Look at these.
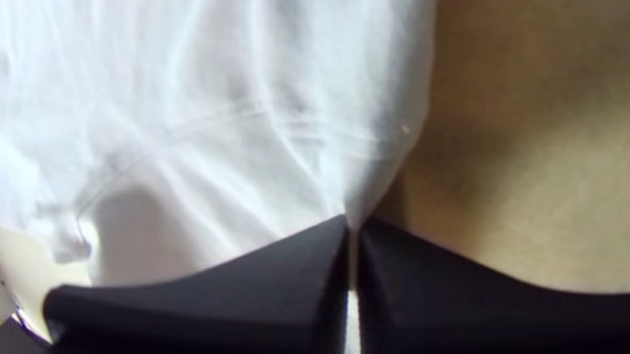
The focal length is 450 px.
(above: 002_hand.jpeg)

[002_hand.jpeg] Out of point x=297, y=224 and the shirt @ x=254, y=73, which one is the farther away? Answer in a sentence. Point x=297, y=224, it's more distant.
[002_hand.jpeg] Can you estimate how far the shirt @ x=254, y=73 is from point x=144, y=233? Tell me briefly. Looks like 98 millimeters.
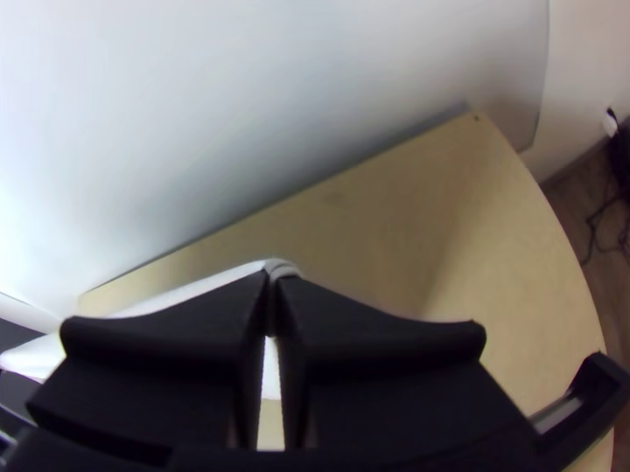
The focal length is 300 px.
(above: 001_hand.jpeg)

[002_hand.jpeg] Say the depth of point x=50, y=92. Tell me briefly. 189 millimeters from the camera.
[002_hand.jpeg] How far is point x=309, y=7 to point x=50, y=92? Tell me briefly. approx 153 millimeters
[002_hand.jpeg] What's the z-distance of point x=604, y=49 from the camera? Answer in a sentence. I'd estimate 86 millimeters.
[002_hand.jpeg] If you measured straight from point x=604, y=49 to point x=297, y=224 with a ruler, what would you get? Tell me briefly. About 105 millimeters.
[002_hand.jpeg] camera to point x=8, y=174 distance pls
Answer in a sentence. I'd estimate 253 millimeters.
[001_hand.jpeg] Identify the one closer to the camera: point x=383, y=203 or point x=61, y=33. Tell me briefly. point x=61, y=33
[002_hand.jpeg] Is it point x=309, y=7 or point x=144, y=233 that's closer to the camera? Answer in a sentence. Point x=309, y=7 is the nearer one.
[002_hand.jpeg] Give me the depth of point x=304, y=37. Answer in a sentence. It's 112 millimeters away.
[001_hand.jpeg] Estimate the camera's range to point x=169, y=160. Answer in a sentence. It's about 429 millimeters away.
